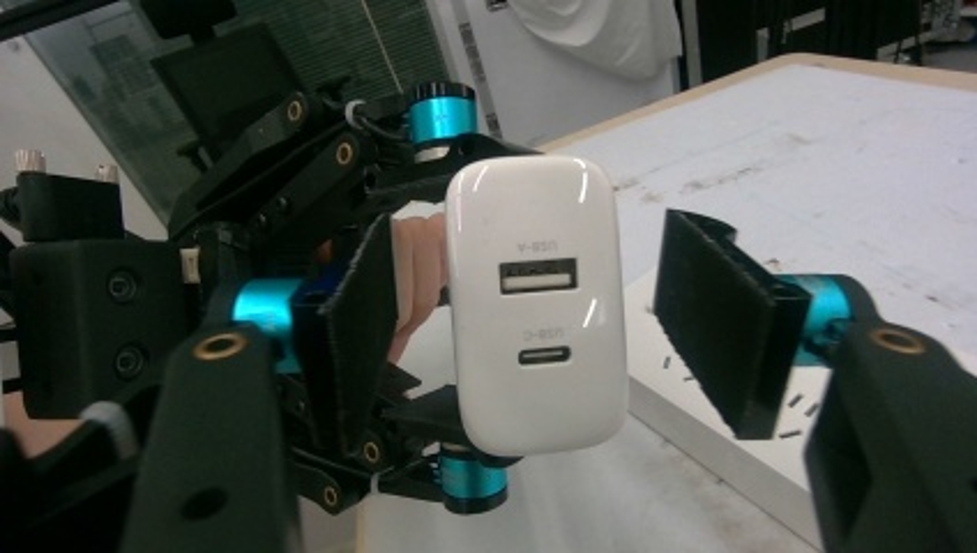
**Width of the white plug adapter please. Round it.**
approx. 3 cm

**The white plug adapter — real length? Round it.**
approx. 5 cm

**Looking at this photo, what's the depth of the white plug adapter? Round it.**
approx. 9 cm

